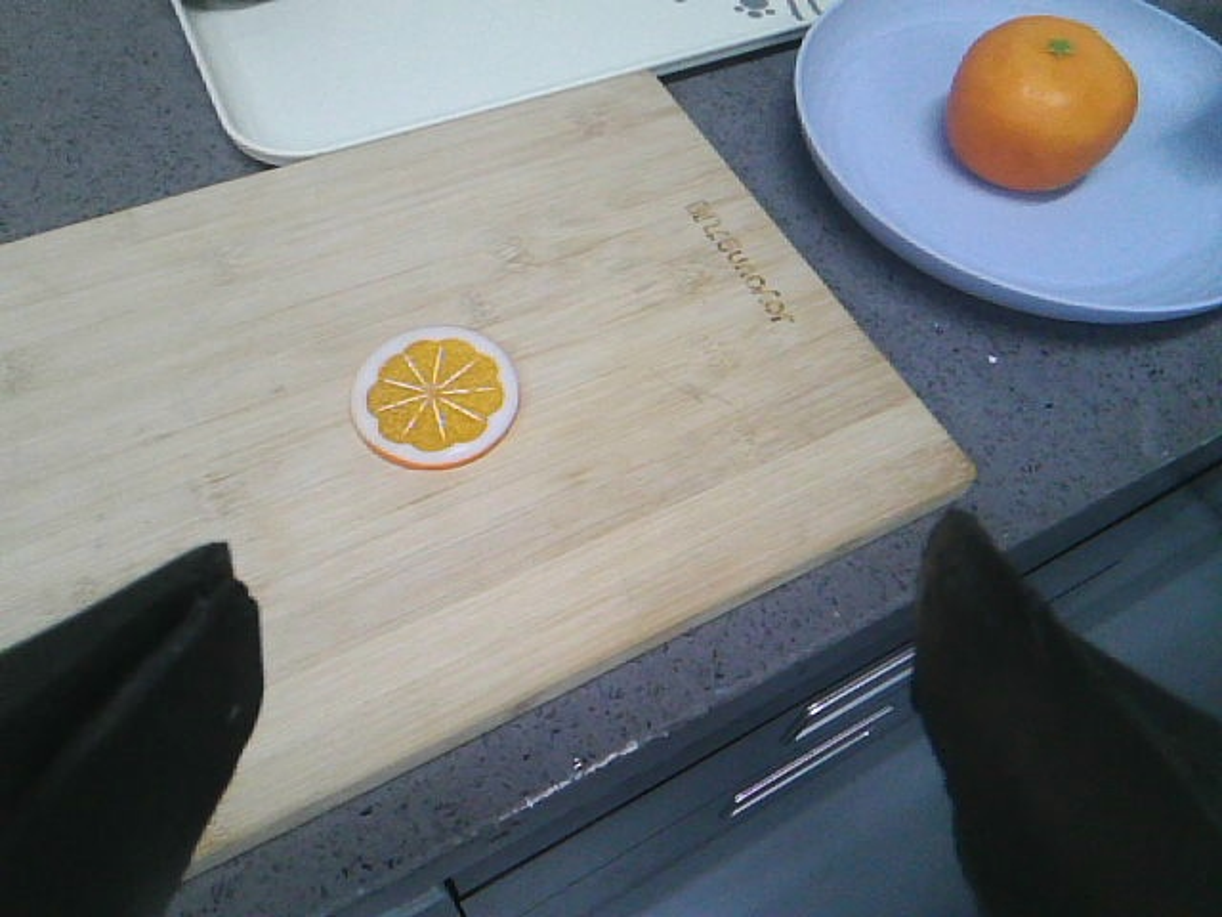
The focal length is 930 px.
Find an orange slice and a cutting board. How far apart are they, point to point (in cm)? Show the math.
Orange slice: pixel (434, 392), depth ≈ 32.2 cm
Cutting board: pixel (715, 434), depth ≈ 32.6 cm
Offset across the image ≈ 9.8 cm
Depth offset = 32.6 - 32.2 = 0.4 cm
Straight-line distance = √(offset across the image² + depth offset²) = √(9.8² + 0.4²) = 9.8 cm
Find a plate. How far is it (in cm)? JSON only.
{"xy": [1121, 247], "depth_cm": 40.4}
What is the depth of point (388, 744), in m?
0.26
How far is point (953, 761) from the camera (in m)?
0.09
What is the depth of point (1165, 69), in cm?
45.6
